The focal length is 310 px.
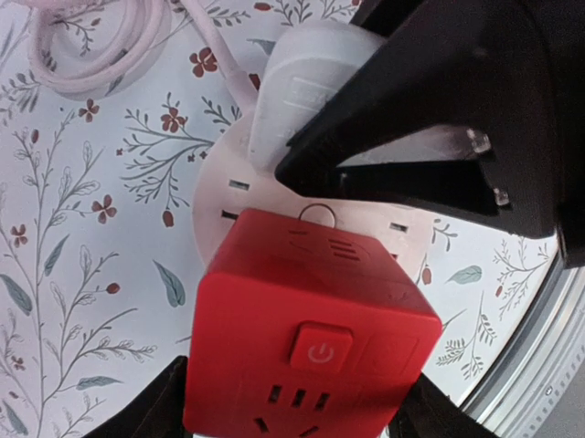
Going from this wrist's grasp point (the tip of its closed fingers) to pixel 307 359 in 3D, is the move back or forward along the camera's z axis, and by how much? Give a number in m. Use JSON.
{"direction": "back", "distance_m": 0.029}

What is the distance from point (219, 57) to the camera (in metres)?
0.148

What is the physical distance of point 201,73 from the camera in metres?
0.147

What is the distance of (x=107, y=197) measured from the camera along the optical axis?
0.466 ft

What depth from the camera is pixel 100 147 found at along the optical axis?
14.0 centimetres

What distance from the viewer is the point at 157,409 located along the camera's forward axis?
6.0 centimetres

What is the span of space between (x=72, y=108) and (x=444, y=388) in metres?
0.296

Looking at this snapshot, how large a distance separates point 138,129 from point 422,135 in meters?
0.135

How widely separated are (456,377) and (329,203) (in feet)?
0.562

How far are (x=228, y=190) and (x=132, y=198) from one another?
6.2cm

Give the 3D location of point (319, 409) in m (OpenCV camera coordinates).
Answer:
(0.008, 0.050, 0.069)

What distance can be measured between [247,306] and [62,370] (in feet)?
0.555

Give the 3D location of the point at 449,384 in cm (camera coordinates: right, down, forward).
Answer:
(11.3, 12.1, 18.0)

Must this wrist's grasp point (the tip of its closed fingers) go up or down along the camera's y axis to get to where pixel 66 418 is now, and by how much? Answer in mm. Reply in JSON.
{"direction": "down", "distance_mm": 83}

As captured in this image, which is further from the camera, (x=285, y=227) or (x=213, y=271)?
(x=285, y=227)

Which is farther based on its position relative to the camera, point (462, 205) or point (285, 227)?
point (285, 227)

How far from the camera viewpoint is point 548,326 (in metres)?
0.197

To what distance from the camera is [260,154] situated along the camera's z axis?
0.304 ft

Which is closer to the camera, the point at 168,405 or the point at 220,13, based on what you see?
the point at 168,405

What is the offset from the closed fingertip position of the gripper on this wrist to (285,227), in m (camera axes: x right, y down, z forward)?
(-0.002, -0.048, 0.010)

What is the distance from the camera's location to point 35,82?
13.0 cm

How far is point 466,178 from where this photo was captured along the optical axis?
7.4 cm

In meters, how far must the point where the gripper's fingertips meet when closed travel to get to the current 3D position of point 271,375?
0.031

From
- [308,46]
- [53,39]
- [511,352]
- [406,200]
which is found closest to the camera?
[308,46]

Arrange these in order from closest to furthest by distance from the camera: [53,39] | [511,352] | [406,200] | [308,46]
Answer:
[308,46] → [406,200] → [53,39] → [511,352]

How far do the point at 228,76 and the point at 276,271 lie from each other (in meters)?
0.121

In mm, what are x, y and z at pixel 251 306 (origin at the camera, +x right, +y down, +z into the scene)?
(-8, 19, 62)
